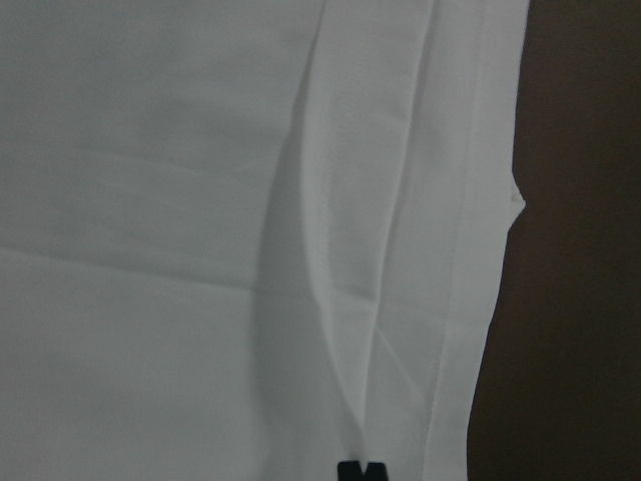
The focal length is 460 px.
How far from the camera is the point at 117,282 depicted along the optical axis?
17.1 cm

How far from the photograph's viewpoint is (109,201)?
171 millimetres

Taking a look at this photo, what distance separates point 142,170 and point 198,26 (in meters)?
0.060

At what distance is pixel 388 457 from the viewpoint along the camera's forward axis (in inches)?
7.79

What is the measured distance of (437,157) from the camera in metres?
0.202

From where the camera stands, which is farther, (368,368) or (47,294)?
(368,368)

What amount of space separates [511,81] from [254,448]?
0.194m

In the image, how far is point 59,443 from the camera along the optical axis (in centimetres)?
16.6

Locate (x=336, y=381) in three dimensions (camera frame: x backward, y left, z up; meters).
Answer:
(-0.188, -0.006, -0.058)

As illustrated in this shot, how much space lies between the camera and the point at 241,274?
0.181 m

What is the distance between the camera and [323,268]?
18.9 centimetres

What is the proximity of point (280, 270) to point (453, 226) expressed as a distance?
0.259 feet

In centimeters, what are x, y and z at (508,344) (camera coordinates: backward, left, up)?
(-21.4, -8.6, -4.9)

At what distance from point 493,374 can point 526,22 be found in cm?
16.4

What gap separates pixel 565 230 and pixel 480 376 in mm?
81

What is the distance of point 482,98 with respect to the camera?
207 millimetres

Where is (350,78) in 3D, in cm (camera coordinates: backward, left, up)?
(-19.2, -1.2, 6.7)

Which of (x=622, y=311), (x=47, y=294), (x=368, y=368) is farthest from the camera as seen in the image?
(x=622, y=311)

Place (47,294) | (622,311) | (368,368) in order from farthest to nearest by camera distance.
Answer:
(622,311) > (368,368) > (47,294)

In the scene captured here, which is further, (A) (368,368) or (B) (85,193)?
(A) (368,368)

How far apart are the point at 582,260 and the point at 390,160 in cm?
11.0

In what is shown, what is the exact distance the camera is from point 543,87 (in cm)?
21.9

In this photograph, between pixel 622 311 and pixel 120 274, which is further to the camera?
pixel 622 311
